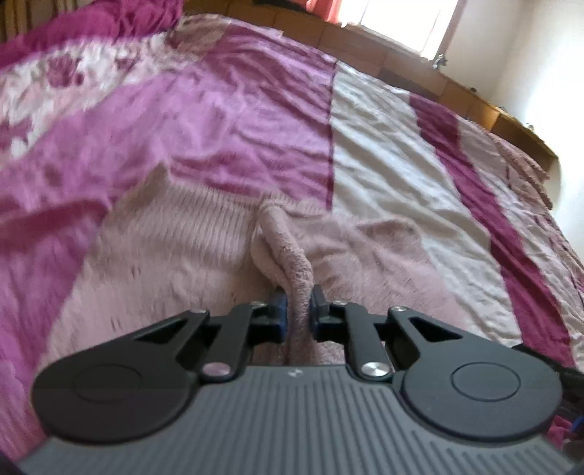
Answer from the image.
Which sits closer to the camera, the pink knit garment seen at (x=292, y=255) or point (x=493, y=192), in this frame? The pink knit garment seen at (x=292, y=255) is closer.
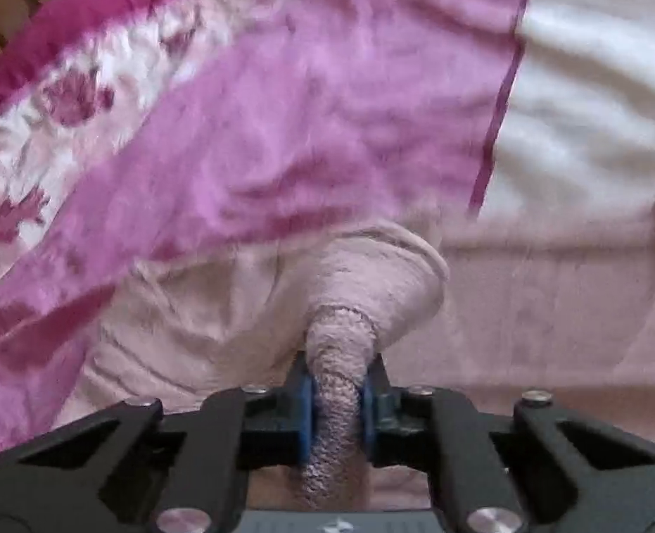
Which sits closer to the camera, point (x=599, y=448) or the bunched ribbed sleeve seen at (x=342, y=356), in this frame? Point (x=599, y=448) is closer.
